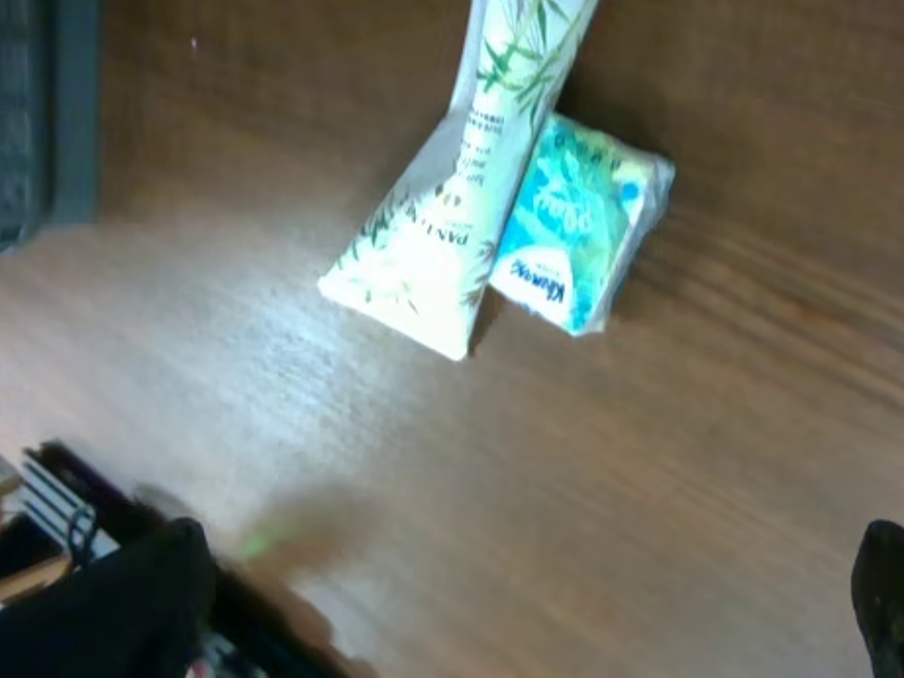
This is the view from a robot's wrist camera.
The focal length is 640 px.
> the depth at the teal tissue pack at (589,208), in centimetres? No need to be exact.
24 centimetres from the camera.
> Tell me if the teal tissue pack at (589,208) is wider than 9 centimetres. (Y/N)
N.
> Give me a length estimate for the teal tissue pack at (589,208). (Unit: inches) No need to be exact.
I make the teal tissue pack at (589,208) about 3 inches.
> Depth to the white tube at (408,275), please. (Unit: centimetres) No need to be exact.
The depth is 28 centimetres.
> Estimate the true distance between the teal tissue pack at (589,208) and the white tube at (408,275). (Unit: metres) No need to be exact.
Looks like 0.09 metres.
